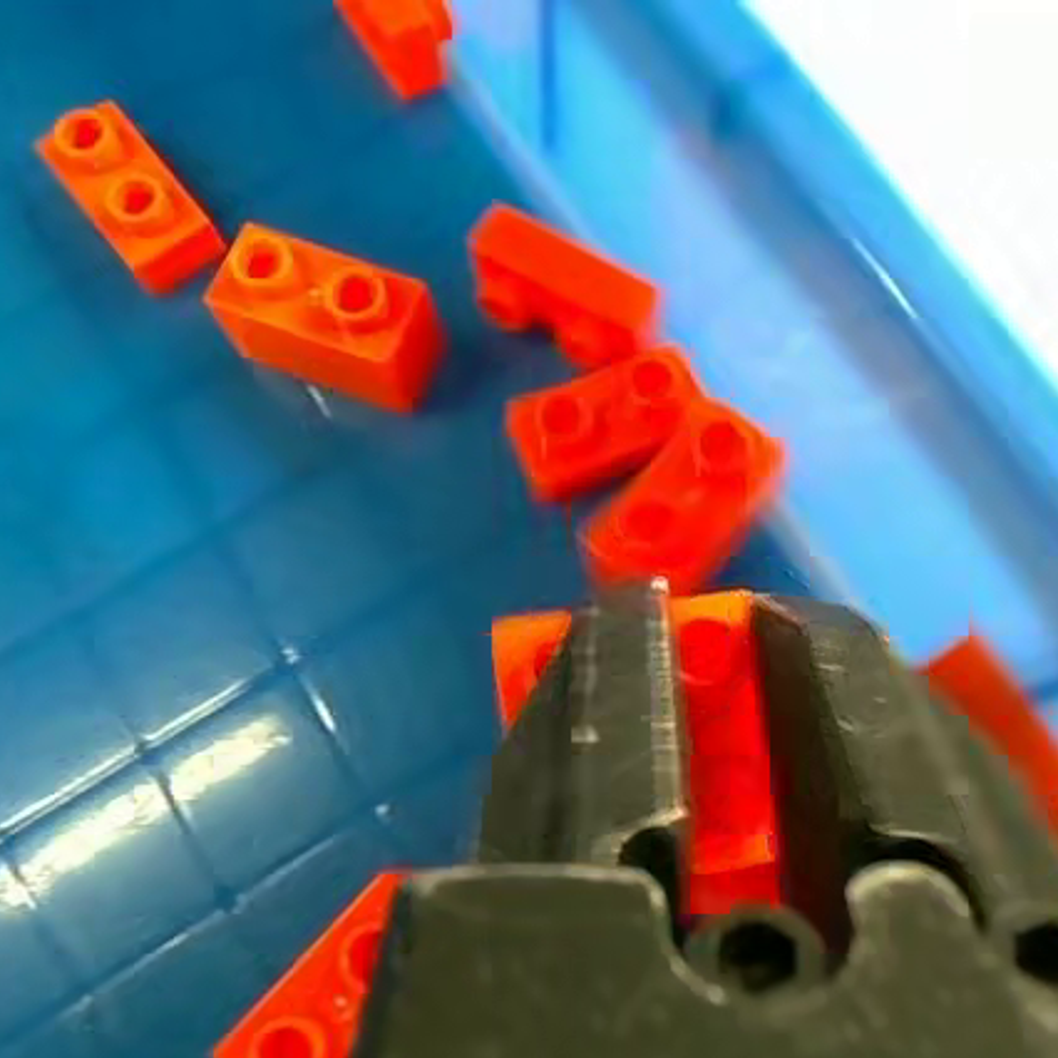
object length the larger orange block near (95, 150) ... 34 millimeters
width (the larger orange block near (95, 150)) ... 15 millimeters
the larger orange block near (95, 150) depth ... 165 millimeters
